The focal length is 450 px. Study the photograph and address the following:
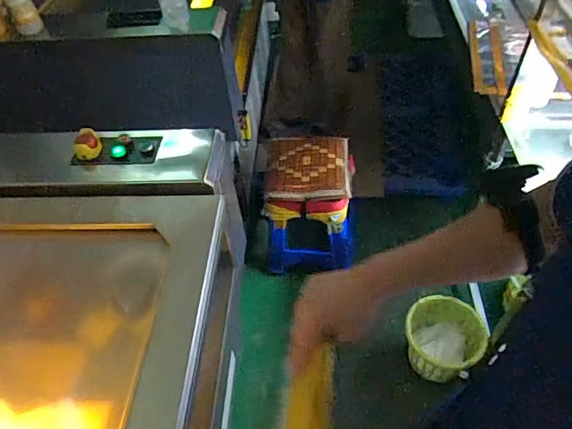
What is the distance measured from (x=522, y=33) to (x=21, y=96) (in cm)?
181.4

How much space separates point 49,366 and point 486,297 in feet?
2.922

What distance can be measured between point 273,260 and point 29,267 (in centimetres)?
104.5

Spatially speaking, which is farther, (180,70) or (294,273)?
(294,273)

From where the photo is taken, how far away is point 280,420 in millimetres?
1596

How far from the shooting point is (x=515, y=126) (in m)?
1.378

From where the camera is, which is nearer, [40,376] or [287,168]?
[40,376]

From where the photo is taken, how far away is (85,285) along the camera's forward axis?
3.136ft

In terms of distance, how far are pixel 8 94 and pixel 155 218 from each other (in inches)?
39.28

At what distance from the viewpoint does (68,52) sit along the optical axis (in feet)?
4.253

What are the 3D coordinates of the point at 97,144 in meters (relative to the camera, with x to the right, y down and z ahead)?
(-0.389, -0.144, 0.917)

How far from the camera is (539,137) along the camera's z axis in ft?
4.533

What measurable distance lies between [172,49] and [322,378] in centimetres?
116.2

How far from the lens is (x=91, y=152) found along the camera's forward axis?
2.986 feet

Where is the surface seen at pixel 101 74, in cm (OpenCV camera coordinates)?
(-58.3, -44.4, 141.1)

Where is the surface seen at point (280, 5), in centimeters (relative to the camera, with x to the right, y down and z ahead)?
(-2.8, -113.0, 240.9)

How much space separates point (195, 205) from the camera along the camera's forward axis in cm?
84.6

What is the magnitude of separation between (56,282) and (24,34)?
0.824 m

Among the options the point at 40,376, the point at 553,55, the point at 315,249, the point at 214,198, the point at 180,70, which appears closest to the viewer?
the point at 214,198

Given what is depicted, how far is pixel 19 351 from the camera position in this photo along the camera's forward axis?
0.941 meters

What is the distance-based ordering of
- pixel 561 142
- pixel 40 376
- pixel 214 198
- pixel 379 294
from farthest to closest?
pixel 561 142
pixel 40 376
pixel 214 198
pixel 379 294

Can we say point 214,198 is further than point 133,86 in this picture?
No

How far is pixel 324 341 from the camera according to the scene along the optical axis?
0.526 m
